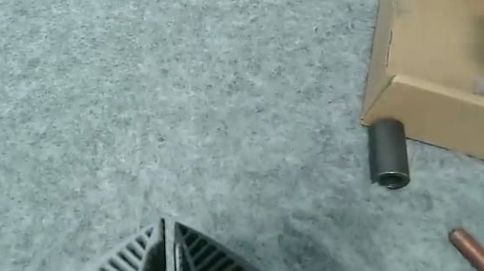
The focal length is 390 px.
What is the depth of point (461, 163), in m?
0.21
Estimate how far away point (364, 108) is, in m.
0.22
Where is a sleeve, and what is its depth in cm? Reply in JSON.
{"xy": [389, 153], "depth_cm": 19.8}
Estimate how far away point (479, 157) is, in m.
0.21
